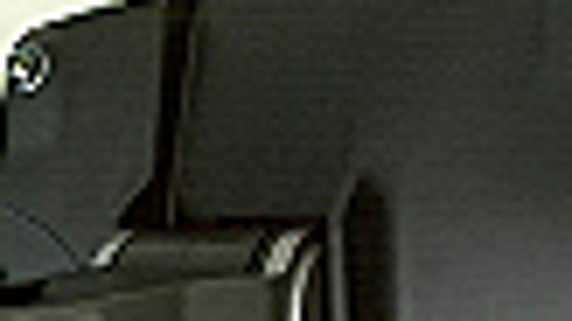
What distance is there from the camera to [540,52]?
44.9cm

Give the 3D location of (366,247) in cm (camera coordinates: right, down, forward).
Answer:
(5.8, 6.4, 46.6)

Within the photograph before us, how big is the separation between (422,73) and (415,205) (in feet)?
0.323

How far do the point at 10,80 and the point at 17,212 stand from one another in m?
0.158

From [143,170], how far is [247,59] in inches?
5.78

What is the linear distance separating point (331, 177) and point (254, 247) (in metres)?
0.111

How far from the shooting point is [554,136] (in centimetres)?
44.0

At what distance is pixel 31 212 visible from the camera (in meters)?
0.636

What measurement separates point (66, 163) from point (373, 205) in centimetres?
33.5

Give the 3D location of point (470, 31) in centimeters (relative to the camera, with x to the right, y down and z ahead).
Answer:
(13.3, -9.4, 46.7)

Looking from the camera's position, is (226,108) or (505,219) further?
(226,108)

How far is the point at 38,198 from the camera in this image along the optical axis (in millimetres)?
644

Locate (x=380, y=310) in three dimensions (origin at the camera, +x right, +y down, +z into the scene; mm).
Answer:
(66, 107, 455)

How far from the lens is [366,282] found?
0.461 metres

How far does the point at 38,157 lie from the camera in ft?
2.148

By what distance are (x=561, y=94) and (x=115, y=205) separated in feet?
1.278

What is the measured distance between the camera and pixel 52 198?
2.078ft

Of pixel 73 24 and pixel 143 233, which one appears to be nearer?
pixel 143 233

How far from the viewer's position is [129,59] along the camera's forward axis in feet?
2.040

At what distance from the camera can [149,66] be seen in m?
0.608
